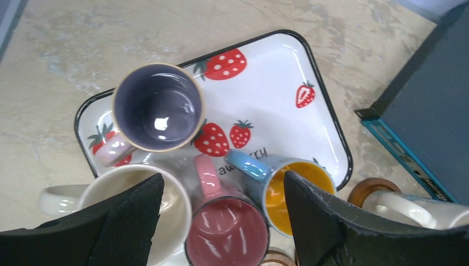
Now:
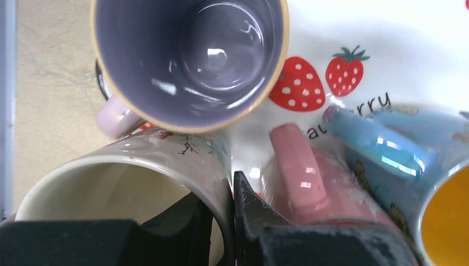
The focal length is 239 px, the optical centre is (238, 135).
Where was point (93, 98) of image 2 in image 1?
[40, 154]
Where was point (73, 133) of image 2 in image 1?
[13, 182]
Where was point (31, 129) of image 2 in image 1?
out of view
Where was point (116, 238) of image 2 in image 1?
on the gripper
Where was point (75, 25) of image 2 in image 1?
[39, 102]
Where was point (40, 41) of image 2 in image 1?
[3, 111]
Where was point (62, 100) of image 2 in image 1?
[10, 155]
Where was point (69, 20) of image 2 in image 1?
[35, 98]
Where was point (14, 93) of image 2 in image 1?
out of view
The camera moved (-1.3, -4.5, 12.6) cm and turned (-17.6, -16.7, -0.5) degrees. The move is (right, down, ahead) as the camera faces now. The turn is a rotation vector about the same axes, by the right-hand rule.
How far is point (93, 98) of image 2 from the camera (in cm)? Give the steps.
Match in image 1: (40, 154)
Lens distortion: small
With the camera's turn undone = (40, 154) rotated by (17.6, 16.7, 0.5) degrees = (134, 81)
Parallax in x = 134 - 93 = 41 px
Pixels from centre = 134 - 238 = -104 px
Depth = (focal length × move right - pixels from centre × move ahead) / parallax = (239 × (-1.3) - (-104) × 12.6) / 41 = (-310.7 - (-1310.4)) / 41 = 999.7 / 41 = 24.4 cm
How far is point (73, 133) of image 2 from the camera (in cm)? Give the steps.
Match in image 1: (13, 182)
Lens distortion: small
With the camera's turn undone = (13, 182) rotated by (17.6, 16.7, 0.5) degrees = (120, 104)
Parallax in x = 120 - 73 = 47 px
Pixels from centre = 120 - 238 = -118 px
Depth = (focal length × move right - pixels from centre × move ahead) / parallax = (239 × (-1.3) - (-118) × 12.6) / 47 = (-310.7 - (-1486.8)) / 47 = 1176.1 / 47 = 25.0 cm
